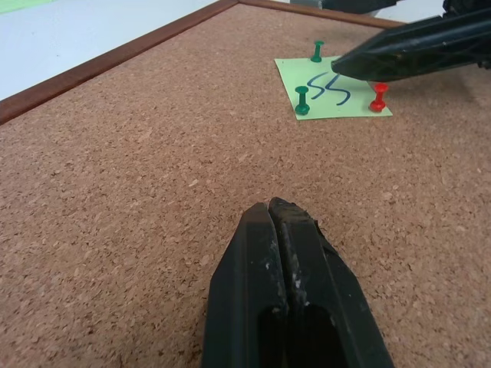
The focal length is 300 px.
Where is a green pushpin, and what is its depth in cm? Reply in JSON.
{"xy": [302, 109], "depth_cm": 15.8}
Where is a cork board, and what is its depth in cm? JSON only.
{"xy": [132, 174], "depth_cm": 12.7}
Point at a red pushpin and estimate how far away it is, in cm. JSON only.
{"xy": [377, 105], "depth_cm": 16.0}
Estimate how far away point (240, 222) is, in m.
0.085
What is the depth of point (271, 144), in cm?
14.1
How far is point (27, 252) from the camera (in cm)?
10.0
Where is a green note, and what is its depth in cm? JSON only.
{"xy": [334, 95], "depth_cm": 17.4}
